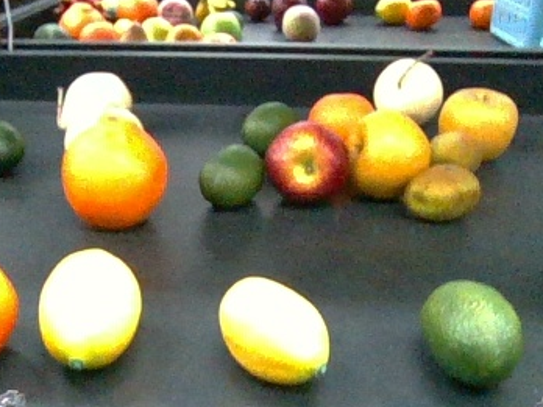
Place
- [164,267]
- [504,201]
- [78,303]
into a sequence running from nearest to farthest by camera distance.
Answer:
[78,303], [164,267], [504,201]

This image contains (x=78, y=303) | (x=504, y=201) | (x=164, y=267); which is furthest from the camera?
(x=504, y=201)

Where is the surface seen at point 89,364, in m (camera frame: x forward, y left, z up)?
(0.370, 0.113, -0.099)

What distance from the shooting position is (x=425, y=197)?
616 millimetres

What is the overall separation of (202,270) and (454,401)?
23.8cm

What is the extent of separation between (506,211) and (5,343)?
494mm

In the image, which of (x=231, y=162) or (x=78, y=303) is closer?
(x=78, y=303)

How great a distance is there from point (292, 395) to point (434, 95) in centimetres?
59.1

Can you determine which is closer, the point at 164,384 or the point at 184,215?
the point at 164,384

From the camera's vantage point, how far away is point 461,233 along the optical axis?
60.9 cm

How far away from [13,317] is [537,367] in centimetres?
34.4

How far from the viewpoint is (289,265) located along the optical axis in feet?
1.784

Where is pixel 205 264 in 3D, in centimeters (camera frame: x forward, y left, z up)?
(54.1, 5.8, -5.4)

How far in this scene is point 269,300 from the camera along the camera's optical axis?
384mm

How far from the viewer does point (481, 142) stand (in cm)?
75.1

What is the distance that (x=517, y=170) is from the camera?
0.750 meters

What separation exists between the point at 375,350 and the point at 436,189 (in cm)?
23.8

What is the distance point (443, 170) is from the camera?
0.639 metres

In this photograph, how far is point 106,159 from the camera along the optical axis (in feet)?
1.818

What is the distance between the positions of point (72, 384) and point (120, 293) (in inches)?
2.55

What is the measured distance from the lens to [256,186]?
0.636 m

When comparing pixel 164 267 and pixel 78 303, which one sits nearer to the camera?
pixel 78 303

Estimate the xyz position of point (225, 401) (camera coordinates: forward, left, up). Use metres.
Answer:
(0.369, 0.028, -0.121)
